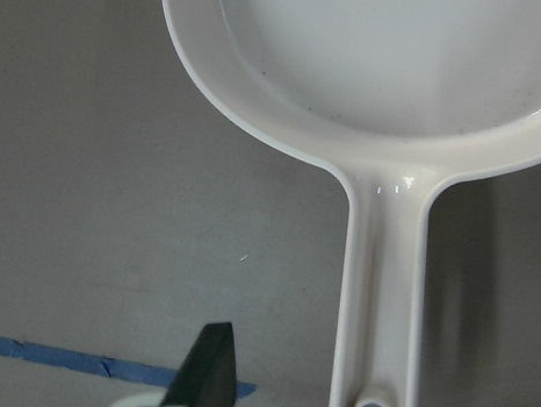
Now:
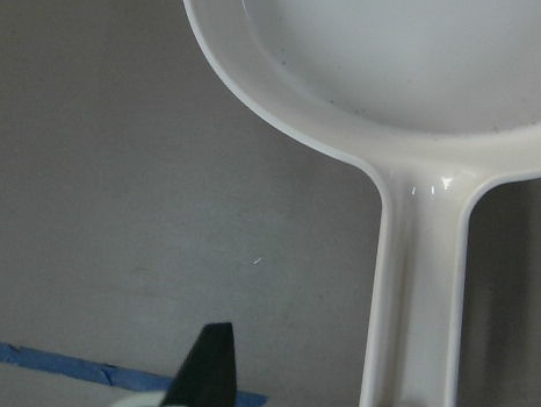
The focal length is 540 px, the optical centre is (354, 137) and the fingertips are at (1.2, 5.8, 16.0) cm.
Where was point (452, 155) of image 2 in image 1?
[415, 156]
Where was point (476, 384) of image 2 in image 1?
[450, 370]
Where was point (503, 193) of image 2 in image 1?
[469, 193]
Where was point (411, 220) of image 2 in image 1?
[378, 217]
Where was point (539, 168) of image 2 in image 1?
[495, 170]
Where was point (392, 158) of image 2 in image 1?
[359, 160]
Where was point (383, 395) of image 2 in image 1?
[354, 379]
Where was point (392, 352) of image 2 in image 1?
[364, 339]
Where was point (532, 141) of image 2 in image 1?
[494, 144]
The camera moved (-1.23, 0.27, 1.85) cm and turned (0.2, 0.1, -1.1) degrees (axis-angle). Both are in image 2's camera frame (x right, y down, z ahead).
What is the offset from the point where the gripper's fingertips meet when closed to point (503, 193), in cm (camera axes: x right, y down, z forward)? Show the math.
Match in image 1: (469, 193)
Lens distortion: small
Corrected for the turn = (469, 193) rotated by (-0.2, -0.1, 1.1) degrees = (467, 197)
Parallax in x = 467 - 503 = -36 px
Pixels from centre = 467 - 354 = 113 px
Depth = (focal length * move right - pixels from centre * move ahead) / parallax = (540 * (-1.23) - 113 * 1.85) / (-36) = (-664.2 - 209.05) / (-36) = -873.25 / (-36) = 24.3 cm
Right of the camera = (x - centre x) * depth / focal length = (503 - 354) * 24.3 / 540 = 6.7 cm
Down from the camera = (y - centre y) * depth / focal length = (193 - 137) * 24.3 / 540 = 2.5 cm
From the fingertips = (right, down, depth) - fingertips = (6.7, 2.5, 24.3) - (1.2, 5.8, 16.0) = (5.5, -3.3, 8.3) cm
Would closing now pinch that exact spot? no
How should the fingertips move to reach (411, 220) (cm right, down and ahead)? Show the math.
Match in image 1: (378, 217)
Lens distortion: small
Corrected for the turn = (378, 217) rotated by (-0.2, -0.1, 1.1) degrees = (376, 219)
Parallax in x = 376 - 411 = -35 px
Pixels from centre = 376 - 354 = 22 px
Depth = (focal length * move right - pixels from centre * move ahead) / parallax = (540 * (-1.23) - 22 * 1.85) / (-35) = (-664.2 - 40.7) / (-35) = -704.9 / (-35) = 20.1 cm
Right of the camera = (x - centre x) * depth / focal length = (411 - 354) * 20.1 / 540 = 2.1 cm
Down from the camera = (y - centre y) * depth / focal length = (220 - 137) * 20.1 / 540 = 3.1 cm
From the fingertips = (right, down, depth) - fingertips = (2.1, 3.1, 20.1) - (1.2, 5.8, 16.0) = (0.9, -2.7, 4.1) cm
Would closing now pinch that exact spot? no
